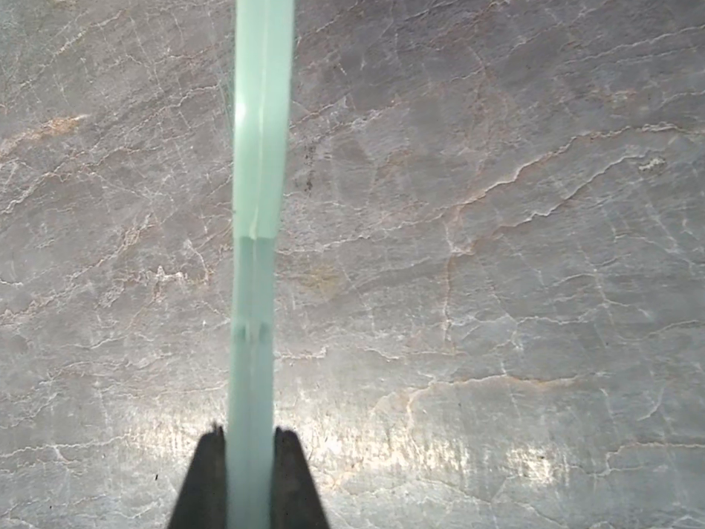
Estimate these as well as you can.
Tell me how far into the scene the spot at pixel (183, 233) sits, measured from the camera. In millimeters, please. About 302 mm.
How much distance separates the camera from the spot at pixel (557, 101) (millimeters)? About 272 mm.
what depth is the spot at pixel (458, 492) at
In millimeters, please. About 298 mm.
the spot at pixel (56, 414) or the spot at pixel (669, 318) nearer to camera The spot at pixel (669, 318).
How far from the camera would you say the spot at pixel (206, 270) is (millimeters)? About 302 mm.
